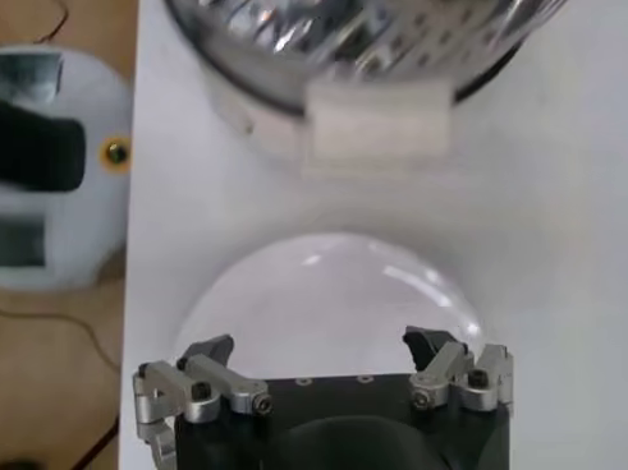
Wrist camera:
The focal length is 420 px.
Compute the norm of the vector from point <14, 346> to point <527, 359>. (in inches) About 47.2 inches apart.
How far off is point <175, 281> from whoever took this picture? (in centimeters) 41.4 centimeters from the camera.
